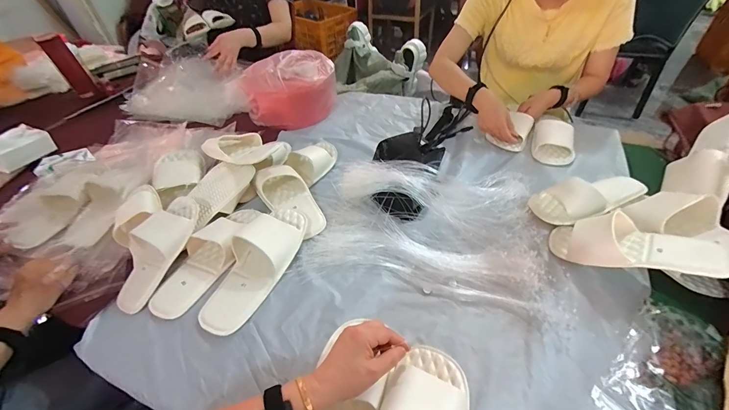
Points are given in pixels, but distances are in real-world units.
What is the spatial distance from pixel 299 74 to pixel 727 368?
102.8cm

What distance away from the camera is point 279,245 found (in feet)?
1.990

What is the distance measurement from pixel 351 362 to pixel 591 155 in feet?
2.514

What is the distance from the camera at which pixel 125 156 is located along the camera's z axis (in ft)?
2.819

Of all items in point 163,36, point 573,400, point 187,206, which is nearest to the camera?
point 573,400

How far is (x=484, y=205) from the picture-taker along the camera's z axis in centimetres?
66.6

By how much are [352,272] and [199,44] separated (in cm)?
117.4

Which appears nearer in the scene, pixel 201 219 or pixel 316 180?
pixel 201 219

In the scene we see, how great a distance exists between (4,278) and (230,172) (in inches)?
18.01

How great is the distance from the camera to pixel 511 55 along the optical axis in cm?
94.9

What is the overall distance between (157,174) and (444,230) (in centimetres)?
65.1

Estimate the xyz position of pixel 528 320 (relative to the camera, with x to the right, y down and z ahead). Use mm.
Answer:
(257, 181, 512)

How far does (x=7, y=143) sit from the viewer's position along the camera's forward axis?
0.860 metres

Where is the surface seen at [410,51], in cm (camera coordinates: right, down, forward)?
(17.6, -59.0, 125.4)

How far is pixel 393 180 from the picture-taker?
2.196ft

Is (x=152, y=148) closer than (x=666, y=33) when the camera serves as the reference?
Yes

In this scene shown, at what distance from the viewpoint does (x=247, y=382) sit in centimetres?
48.7

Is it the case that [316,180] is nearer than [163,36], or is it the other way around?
[316,180]

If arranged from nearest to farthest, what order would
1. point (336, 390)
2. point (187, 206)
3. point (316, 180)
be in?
point (336, 390) < point (187, 206) < point (316, 180)

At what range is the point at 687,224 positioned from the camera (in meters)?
0.535

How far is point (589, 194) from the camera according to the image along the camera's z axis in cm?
62.1

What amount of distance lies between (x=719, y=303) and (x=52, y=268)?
3.649 feet

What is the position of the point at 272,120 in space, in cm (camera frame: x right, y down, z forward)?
(-27.5, -25.1, 97.6)
